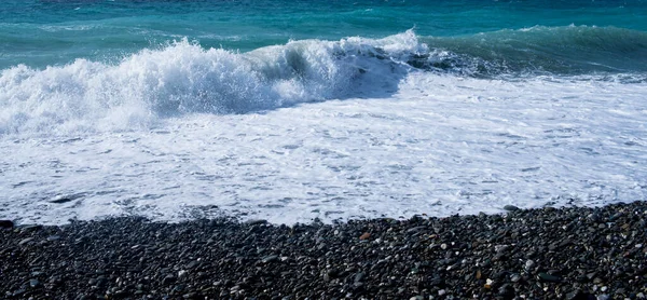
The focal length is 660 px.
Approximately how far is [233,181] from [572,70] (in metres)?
8.33

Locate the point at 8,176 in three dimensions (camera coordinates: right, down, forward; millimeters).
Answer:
(-3125, 262, 6566)

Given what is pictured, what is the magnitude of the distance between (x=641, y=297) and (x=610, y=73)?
9186 mm

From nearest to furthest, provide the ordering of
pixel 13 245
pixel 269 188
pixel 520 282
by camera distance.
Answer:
pixel 520 282
pixel 13 245
pixel 269 188

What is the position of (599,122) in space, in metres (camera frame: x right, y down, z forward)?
(3.44, -0.34, 8.27)

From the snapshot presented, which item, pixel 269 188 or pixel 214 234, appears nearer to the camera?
pixel 214 234

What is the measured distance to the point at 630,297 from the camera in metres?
3.88

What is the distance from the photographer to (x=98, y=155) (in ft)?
23.8

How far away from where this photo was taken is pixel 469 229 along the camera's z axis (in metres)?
4.96

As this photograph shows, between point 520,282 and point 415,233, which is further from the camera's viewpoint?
point 415,233

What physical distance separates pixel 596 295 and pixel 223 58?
7591 millimetres

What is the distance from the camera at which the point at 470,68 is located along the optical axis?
12062mm

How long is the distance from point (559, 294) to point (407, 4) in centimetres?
2198

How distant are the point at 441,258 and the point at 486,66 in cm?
842

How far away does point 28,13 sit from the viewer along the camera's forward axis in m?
20.3

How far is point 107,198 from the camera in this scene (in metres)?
5.97

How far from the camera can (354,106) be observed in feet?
31.4

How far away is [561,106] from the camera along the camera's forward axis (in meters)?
9.24

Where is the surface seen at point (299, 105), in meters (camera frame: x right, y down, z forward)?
(-0.36, -0.66, 9.77)

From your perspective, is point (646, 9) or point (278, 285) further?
point (646, 9)

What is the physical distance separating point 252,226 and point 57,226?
1.59m

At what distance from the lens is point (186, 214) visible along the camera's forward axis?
558 centimetres

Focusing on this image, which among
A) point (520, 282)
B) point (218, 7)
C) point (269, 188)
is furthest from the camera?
point (218, 7)
